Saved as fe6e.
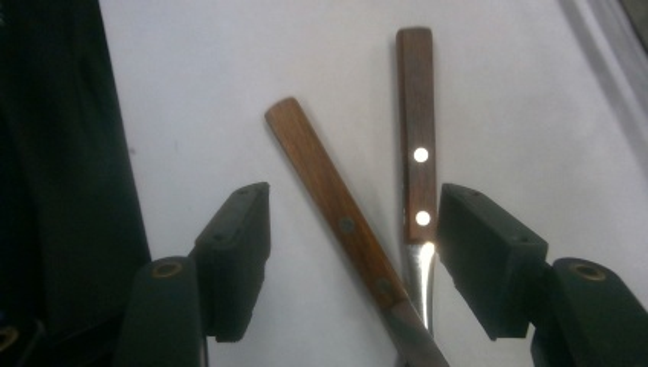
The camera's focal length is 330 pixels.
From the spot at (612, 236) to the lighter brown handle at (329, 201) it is 0.12 metres.
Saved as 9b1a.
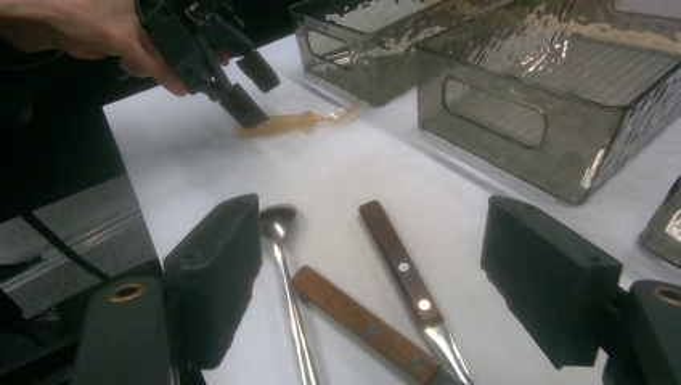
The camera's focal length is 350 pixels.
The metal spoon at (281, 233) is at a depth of 0.25 metres.
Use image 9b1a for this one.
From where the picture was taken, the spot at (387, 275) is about 0.22 metres away.
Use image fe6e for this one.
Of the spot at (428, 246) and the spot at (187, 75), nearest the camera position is the spot at (428, 246).
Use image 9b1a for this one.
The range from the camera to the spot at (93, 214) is 1.30 metres.
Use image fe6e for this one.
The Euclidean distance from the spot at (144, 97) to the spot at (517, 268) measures 0.17 metres.
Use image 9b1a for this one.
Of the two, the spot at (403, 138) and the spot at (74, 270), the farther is the spot at (74, 270).
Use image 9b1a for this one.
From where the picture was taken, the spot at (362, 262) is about 0.23 metres away.
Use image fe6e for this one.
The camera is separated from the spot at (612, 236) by 0.14 metres.
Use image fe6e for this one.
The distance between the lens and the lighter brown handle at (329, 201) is 0.14 metres.
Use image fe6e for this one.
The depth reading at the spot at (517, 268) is 0.07 metres.
